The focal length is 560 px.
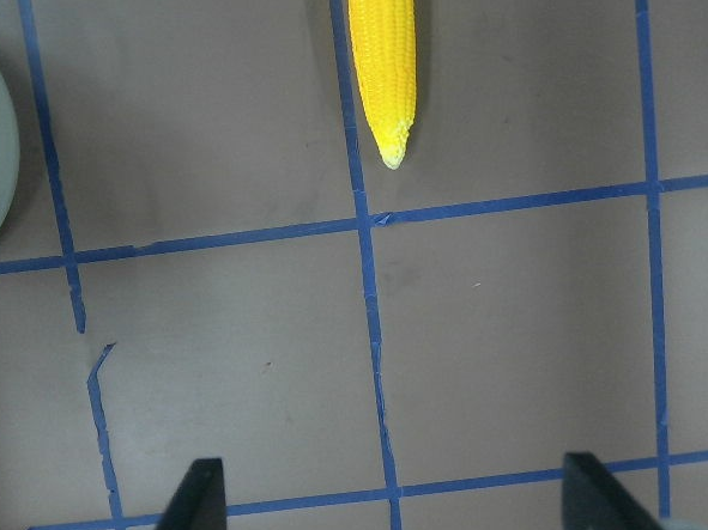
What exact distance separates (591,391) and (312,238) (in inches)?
10.73

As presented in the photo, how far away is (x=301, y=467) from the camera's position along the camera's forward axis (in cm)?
48.5

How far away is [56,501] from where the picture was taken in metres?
0.487

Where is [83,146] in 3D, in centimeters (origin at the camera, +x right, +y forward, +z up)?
(-21.9, 44.7, 9.6)

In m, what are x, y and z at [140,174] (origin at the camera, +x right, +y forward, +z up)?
(-0.173, 0.450, 0.074)

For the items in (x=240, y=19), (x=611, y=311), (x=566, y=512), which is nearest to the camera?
(x=566, y=512)

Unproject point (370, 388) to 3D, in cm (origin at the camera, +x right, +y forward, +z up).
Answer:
(1.4, 47.6, -10.6)

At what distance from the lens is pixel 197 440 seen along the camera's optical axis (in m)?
0.481

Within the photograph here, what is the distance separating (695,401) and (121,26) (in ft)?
1.865

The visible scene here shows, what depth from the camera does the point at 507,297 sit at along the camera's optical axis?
46.7 centimetres

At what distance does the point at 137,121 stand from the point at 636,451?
19.96 inches

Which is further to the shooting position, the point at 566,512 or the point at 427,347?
the point at 427,347

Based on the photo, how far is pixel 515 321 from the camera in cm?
47.0

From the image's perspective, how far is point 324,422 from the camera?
18.89 inches

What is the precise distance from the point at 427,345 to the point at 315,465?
14.5 centimetres

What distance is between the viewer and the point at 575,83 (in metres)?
0.444

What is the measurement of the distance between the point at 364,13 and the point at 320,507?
40.7 centimetres

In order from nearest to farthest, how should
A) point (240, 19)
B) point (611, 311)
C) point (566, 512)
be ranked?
point (566, 512)
point (240, 19)
point (611, 311)

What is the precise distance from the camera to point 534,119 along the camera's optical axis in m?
0.448

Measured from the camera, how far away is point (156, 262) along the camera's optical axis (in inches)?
18.12

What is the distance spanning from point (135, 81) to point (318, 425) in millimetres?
321

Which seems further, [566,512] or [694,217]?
[694,217]

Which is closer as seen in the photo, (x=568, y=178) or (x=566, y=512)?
(x=566, y=512)
